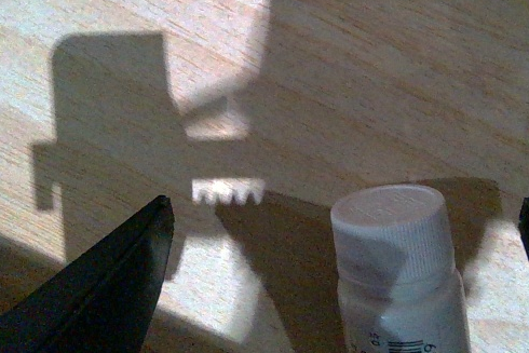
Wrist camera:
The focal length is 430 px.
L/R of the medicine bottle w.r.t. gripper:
right
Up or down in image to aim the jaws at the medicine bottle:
down
